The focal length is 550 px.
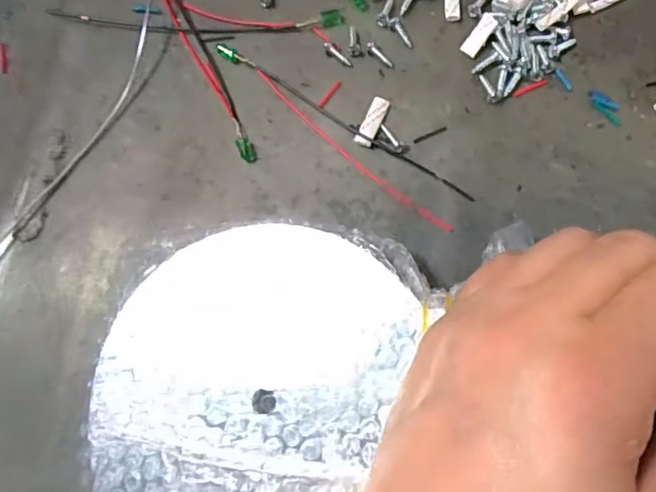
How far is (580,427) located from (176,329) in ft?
0.449

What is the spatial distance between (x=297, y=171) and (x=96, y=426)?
11.4 cm

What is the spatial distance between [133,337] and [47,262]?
54 mm

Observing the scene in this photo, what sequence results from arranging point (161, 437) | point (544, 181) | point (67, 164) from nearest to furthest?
point (161, 437), point (544, 181), point (67, 164)

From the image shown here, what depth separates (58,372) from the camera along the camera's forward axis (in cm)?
21.7

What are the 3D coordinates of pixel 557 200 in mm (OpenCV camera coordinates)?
(93, -18, 210)

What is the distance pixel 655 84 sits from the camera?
214 millimetres

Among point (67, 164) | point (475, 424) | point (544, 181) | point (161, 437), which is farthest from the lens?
point (67, 164)

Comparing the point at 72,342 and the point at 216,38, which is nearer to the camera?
the point at 72,342

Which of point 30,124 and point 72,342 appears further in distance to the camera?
point 30,124

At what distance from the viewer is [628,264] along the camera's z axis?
132mm

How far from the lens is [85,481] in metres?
0.193

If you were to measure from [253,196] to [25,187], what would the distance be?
8.7 cm

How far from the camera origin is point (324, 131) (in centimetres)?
22.5

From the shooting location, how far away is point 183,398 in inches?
7.59

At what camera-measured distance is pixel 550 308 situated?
0.428 ft

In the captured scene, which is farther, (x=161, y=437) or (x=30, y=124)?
(x=30, y=124)

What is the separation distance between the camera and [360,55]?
23.1 cm

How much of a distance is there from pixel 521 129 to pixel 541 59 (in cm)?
3.2

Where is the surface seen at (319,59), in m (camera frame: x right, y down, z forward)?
(-0.003, -0.080, 0.232)

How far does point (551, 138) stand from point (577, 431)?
14.1 cm

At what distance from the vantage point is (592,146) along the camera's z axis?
213mm

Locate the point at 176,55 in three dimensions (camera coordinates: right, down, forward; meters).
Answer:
(-0.063, -0.082, 0.240)
